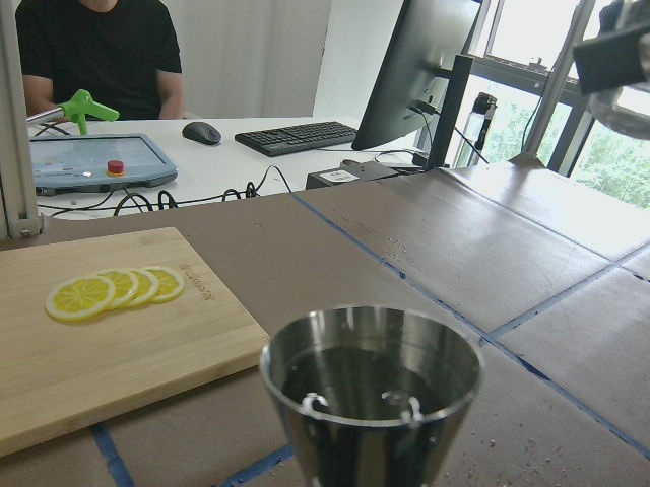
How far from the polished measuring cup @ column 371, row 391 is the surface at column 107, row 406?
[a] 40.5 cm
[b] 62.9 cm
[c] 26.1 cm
[c] 26.1 cm
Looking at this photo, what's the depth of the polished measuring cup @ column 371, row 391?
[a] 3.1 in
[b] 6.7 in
[b] 6.7 in
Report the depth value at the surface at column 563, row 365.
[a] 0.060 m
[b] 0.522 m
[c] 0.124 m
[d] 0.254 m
[b] 0.522 m
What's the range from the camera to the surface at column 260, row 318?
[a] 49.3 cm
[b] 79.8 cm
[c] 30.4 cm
[a] 49.3 cm
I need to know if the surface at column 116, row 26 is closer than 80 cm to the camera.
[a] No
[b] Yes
[a] No
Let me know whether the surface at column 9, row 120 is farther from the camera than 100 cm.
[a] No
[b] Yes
[a] No
